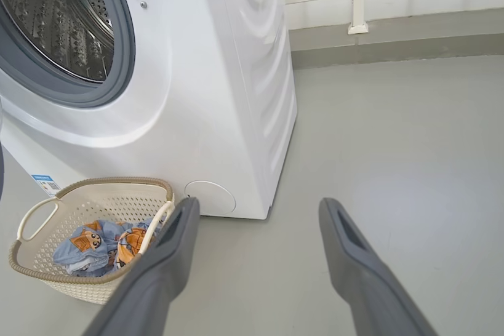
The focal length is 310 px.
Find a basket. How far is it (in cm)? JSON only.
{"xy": [127, 200], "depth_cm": 63.1}
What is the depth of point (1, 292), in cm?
60.7
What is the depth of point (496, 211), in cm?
52.3
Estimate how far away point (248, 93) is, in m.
0.480
